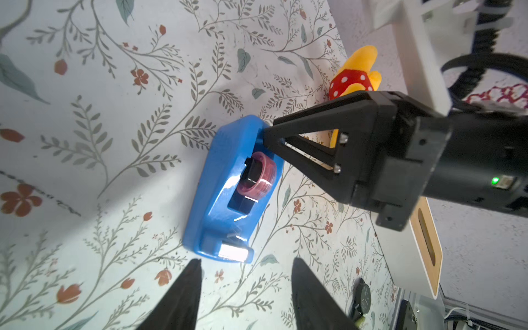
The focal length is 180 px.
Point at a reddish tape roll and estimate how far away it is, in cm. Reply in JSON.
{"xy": [255, 191], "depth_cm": 14.8}
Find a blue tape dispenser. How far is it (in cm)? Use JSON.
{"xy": [242, 168], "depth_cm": 14.7}
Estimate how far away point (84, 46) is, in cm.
12.8
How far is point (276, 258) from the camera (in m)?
0.206
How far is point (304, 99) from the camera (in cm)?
25.8
